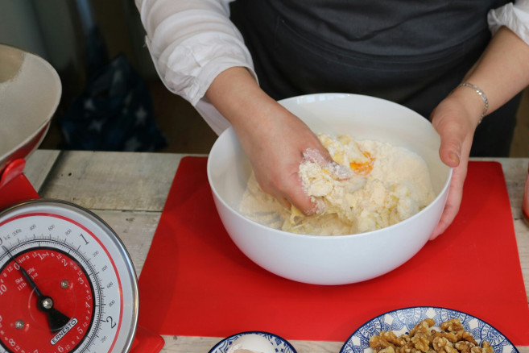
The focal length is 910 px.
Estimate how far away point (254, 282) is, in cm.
90.8
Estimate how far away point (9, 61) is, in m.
0.761
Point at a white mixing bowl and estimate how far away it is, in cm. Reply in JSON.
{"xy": [333, 248], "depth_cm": 81.4}
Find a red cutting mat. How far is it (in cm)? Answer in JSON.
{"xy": [307, 311], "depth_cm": 87.7}
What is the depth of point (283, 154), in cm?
86.6
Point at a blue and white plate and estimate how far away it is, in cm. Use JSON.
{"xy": [404, 325], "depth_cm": 82.7}
